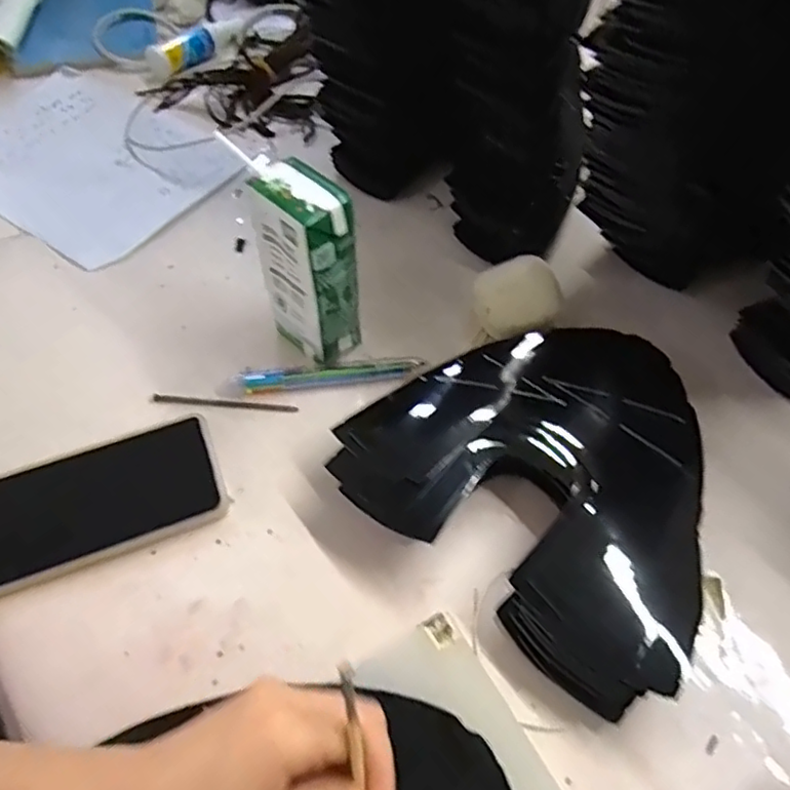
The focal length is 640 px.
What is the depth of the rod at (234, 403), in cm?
43.4
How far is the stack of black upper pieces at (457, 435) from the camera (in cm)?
37.9
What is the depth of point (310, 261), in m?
0.393
